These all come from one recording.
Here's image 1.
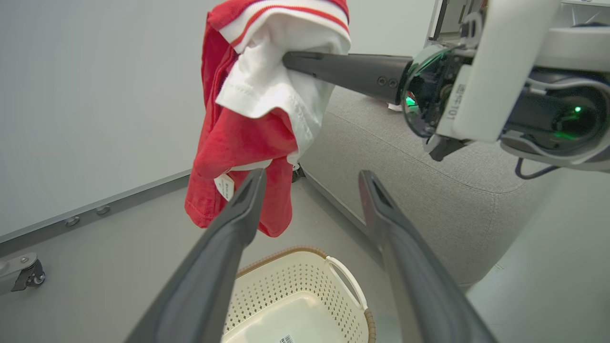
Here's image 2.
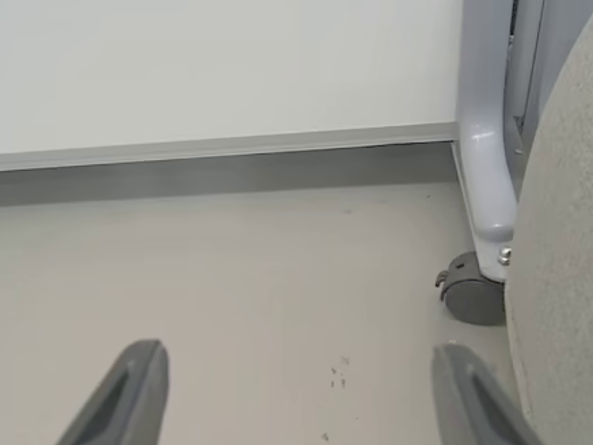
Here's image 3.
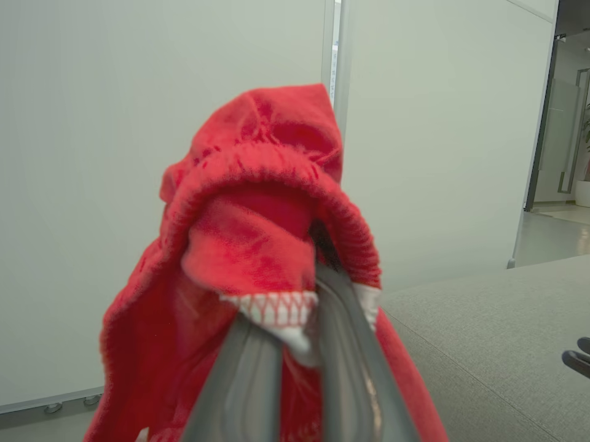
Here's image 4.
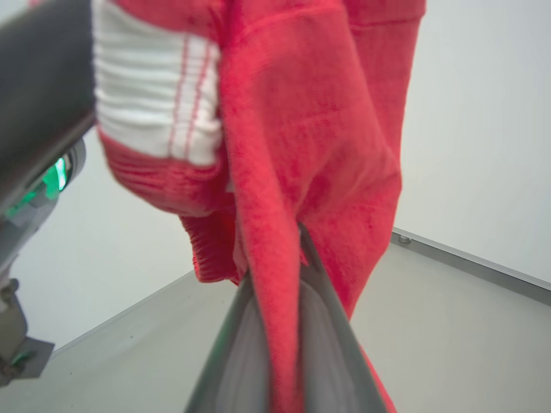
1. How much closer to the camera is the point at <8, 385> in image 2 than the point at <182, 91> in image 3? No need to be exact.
9 cm.
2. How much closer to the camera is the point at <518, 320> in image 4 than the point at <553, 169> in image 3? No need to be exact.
336 cm.
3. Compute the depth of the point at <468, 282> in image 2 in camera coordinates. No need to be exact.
About 54 cm.
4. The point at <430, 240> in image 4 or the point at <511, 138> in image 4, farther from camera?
The point at <430, 240> in image 4.
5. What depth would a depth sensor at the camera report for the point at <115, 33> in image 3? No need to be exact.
About 57 cm.
